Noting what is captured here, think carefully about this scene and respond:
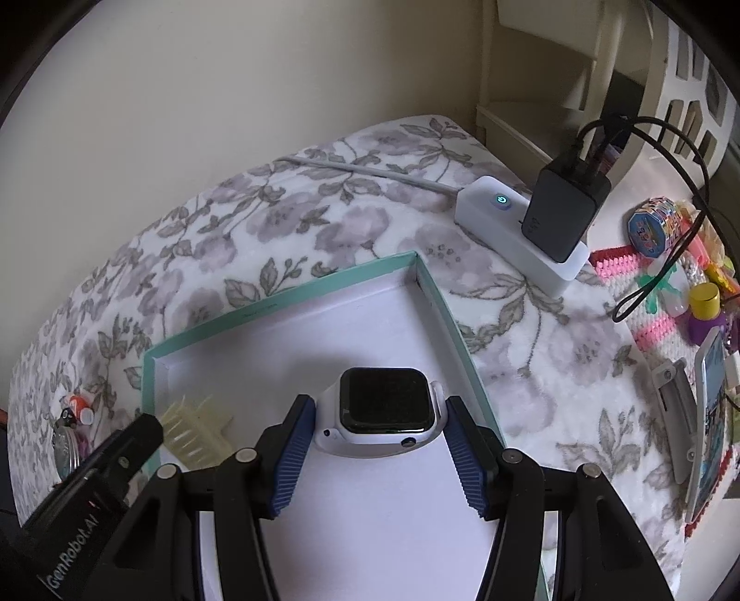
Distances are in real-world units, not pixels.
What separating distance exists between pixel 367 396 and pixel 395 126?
35.7cm

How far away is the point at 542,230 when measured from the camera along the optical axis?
0.162 meters

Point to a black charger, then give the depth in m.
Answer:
(564, 217), 0.138 m

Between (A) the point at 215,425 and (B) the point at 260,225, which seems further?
(B) the point at 260,225

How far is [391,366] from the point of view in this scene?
7.15 inches

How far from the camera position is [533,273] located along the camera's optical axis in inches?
7.55

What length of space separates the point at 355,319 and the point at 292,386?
0.208 feet

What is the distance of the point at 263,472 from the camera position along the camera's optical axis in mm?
70

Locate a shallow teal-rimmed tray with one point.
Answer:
[308,339]

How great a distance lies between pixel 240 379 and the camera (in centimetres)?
18.7

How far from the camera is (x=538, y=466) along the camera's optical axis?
6.6 cm

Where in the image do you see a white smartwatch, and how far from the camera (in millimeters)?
(384, 398), 105 millimeters

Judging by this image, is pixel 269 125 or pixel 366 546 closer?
pixel 366 546

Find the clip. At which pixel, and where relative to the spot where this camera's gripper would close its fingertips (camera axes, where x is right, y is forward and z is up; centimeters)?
[197, 430], offset (-10.0, -0.1, -2.2)

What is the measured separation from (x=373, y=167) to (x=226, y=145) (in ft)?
0.658

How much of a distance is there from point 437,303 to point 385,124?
29.5 centimetres

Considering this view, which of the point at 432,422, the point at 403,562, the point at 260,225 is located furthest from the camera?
the point at 260,225

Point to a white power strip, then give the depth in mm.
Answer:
(509, 231), 189 mm

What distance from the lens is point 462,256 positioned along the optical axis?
8.43 inches

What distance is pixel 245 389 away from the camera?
18.4cm

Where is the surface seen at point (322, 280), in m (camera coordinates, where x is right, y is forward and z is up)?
(-0.035, 0.182, 0.029)

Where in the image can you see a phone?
(708, 416)

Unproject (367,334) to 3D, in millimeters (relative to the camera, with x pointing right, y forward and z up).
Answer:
(-5, 192, -5)
